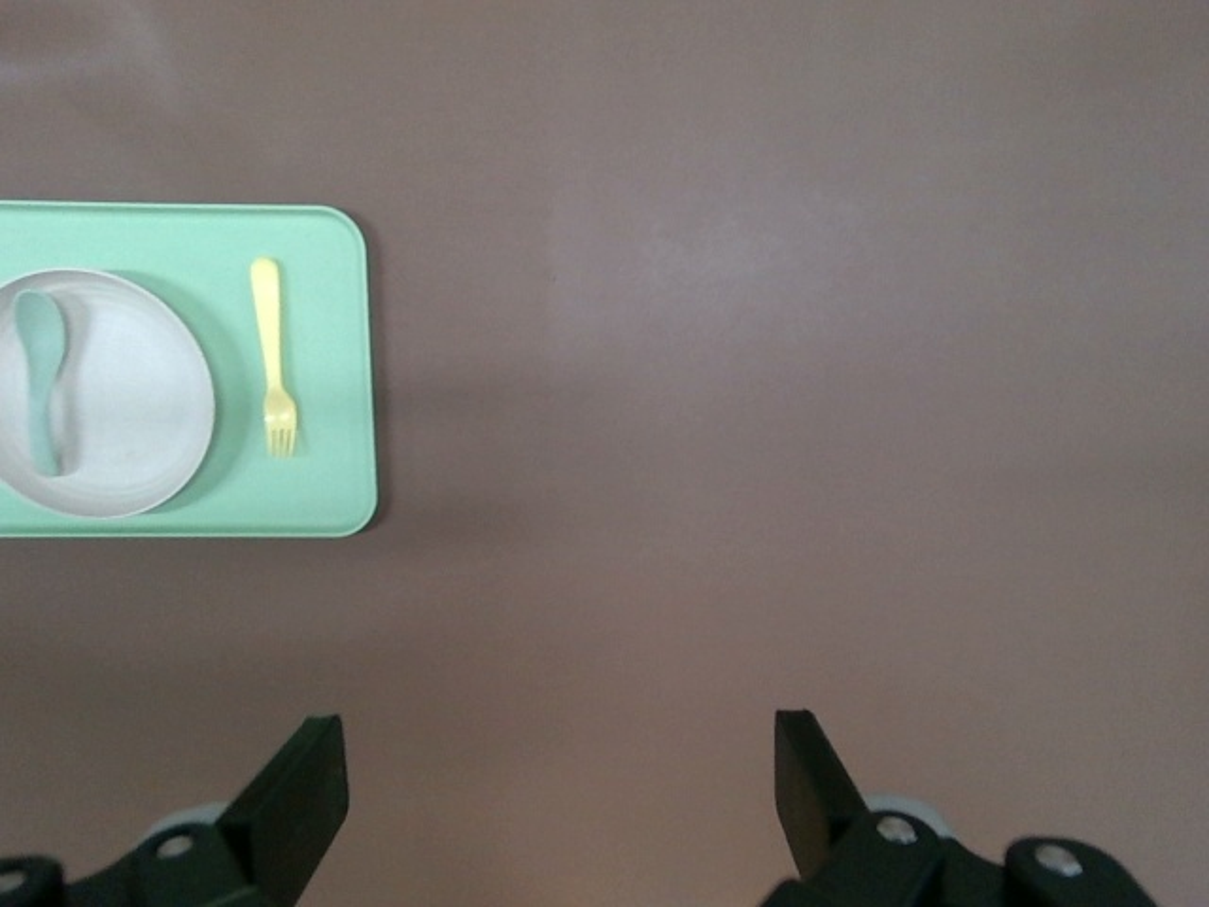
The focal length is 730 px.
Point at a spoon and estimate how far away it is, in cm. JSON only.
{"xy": [40, 320], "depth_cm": 55.6}
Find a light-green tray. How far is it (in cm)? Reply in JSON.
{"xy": [191, 254], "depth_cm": 57.1}
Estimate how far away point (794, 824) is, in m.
0.134
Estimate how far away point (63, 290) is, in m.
0.563
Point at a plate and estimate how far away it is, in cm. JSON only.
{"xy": [133, 405], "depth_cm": 58.7}
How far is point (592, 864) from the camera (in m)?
0.688
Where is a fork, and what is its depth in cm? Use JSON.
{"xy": [267, 278], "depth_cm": 57.4}
